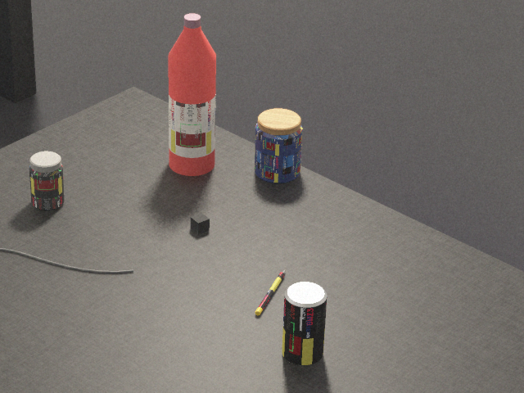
what is distance of the block at (200, 223) to the camera
(in m) No need to be exact. 2.7 meters
What's the z-distance of the jar at (47, 181) from the camera? (in m) No need to be exact. 2.7 meters
how far is it the jar at (47, 181) to the pen at (270, 293)
(in m) No need to be exact. 0.5 meters
